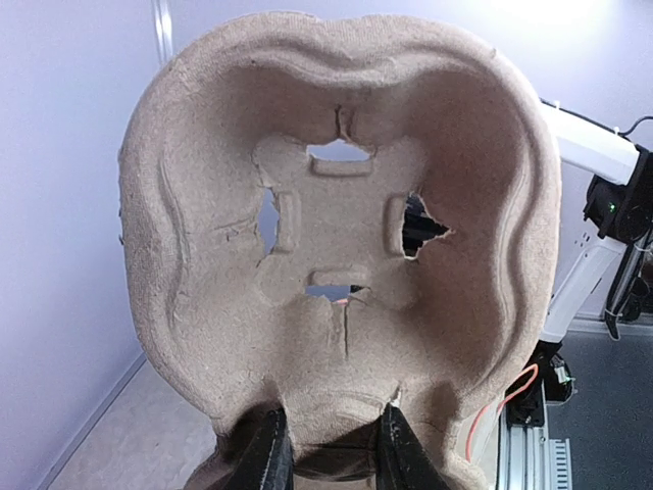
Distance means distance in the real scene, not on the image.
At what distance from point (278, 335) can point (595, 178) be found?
1.553ft

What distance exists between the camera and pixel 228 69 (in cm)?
6.9

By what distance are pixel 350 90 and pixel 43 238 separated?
0.618 meters

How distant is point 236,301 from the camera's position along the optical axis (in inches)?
3.94

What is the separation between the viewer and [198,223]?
0.270ft

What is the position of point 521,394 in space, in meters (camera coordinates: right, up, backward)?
(0.346, -0.265, -0.542)

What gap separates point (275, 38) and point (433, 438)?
0.105 meters

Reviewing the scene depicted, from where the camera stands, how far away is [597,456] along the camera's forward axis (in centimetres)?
41.1

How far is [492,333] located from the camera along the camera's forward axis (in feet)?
0.265

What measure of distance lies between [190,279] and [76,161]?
2.020 ft

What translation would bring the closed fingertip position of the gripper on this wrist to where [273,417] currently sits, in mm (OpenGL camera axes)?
(-15, 8, 11)

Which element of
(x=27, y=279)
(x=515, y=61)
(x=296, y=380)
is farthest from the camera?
(x=515, y=61)

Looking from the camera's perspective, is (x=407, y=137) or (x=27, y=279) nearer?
(x=407, y=137)

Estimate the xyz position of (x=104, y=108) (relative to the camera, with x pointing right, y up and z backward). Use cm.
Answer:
(-41.7, 25.6, -55.3)

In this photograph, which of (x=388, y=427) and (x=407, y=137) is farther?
(x=407, y=137)

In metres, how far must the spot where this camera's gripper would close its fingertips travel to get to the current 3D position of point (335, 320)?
0.031

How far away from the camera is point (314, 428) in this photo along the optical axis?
0.084 meters

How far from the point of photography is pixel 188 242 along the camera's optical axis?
7.9 centimetres

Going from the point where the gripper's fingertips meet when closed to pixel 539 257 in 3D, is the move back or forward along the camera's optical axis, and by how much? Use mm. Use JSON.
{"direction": "back", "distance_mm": 20}

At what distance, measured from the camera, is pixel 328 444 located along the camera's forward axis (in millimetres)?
86

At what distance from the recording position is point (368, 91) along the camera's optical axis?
0.242 feet

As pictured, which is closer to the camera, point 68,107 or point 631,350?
point 68,107

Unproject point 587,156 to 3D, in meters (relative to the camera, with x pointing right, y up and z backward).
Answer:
(0.288, 0.099, -0.320)

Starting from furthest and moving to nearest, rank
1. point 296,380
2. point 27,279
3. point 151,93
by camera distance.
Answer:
point 27,279, point 296,380, point 151,93

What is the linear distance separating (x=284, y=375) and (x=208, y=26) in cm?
75.5

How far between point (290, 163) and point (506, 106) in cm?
6.5

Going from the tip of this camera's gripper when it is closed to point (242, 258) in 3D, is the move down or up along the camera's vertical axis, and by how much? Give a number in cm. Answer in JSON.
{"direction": "up", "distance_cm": 4.7}
